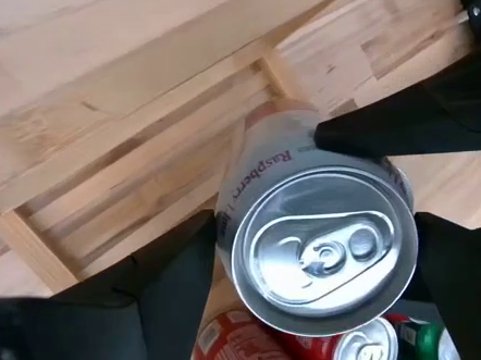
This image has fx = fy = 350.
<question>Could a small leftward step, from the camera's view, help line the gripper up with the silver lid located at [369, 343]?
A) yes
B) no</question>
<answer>B</answer>
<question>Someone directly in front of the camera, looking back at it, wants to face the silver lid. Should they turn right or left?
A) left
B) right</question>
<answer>A</answer>
